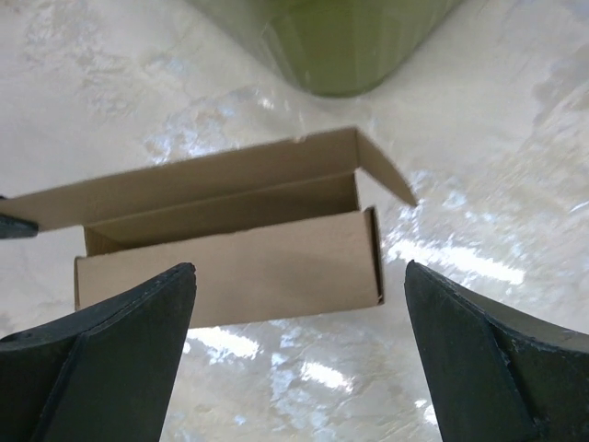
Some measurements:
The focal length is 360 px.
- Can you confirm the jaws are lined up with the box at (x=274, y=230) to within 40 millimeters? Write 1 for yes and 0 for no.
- 1
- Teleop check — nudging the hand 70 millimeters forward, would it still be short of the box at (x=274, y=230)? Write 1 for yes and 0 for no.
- 0
